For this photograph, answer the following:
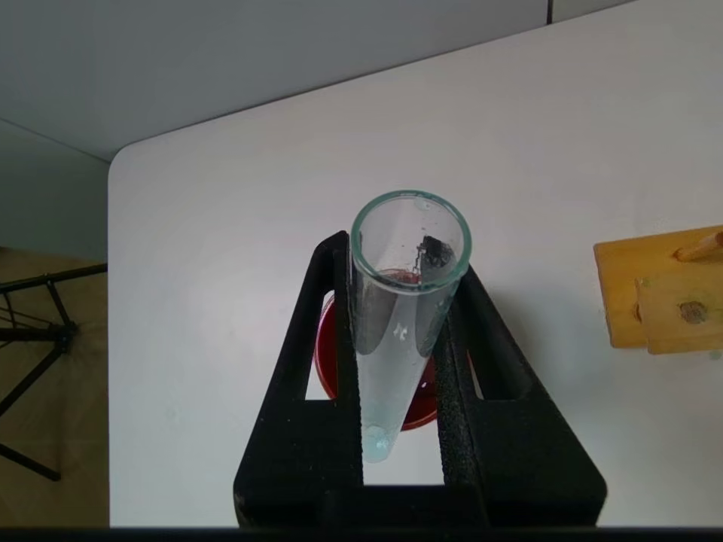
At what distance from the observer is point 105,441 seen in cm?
137.4

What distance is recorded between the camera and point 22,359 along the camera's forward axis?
1.534m

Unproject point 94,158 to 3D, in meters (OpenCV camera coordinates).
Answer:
(-0.266, -0.112, 0.471)

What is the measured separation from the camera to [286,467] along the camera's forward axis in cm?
7.2

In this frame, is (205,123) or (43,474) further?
(43,474)

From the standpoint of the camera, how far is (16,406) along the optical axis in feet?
4.964

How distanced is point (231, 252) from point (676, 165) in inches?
12.63

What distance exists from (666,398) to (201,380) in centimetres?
32.5

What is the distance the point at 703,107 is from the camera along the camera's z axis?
30.5 centimetres

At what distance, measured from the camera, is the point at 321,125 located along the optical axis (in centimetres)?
38.9

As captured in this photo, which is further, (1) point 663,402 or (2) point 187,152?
(2) point 187,152

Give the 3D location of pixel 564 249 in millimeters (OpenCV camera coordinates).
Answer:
(132, -14, 319)

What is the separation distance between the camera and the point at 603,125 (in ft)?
1.056

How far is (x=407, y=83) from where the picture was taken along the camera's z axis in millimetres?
370

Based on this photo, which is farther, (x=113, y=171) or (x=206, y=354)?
(x=113, y=171)

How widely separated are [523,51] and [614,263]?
0.535ft

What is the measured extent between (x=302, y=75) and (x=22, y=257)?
5.364 feet
